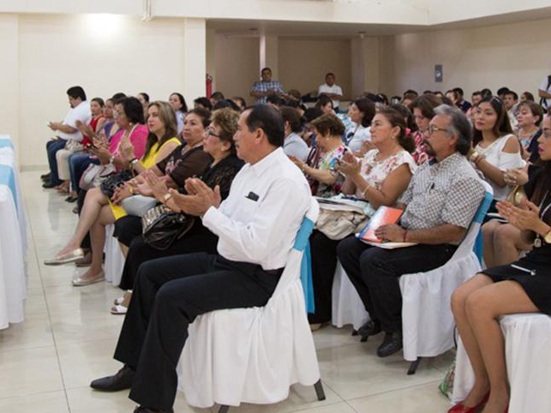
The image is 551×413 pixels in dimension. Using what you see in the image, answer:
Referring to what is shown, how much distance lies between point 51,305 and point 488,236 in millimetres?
2672

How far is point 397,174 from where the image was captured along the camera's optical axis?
4.00 meters

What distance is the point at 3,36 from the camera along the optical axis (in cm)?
1203

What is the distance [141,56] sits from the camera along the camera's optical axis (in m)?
12.9

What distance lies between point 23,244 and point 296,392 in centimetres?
285

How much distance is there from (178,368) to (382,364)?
1097mm

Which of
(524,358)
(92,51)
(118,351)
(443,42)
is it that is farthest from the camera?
(443,42)

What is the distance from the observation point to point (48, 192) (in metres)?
9.89

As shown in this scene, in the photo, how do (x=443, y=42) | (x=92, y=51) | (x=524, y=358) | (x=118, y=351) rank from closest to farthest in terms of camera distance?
(x=524, y=358)
(x=118, y=351)
(x=92, y=51)
(x=443, y=42)

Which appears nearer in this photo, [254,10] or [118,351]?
[118,351]

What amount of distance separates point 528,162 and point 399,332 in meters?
1.61

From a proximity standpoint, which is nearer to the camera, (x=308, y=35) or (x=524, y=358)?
(x=524, y=358)

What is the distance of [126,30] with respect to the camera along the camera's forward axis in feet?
42.0

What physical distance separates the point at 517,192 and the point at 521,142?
2.08m

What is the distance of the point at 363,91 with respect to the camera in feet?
60.2

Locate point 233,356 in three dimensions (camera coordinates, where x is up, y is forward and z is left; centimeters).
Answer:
(-58, 296, 16)

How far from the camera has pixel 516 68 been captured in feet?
46.7

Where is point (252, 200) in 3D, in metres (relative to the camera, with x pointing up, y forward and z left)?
(0.03, 3.01, 0.09)

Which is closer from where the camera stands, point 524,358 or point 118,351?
point 524,358

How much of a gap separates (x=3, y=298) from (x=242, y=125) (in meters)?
1.67

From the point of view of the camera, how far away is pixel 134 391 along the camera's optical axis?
295cm

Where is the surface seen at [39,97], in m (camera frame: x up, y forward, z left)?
(1.80, 12.55, 3.88)

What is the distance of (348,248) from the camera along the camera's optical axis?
387 cm
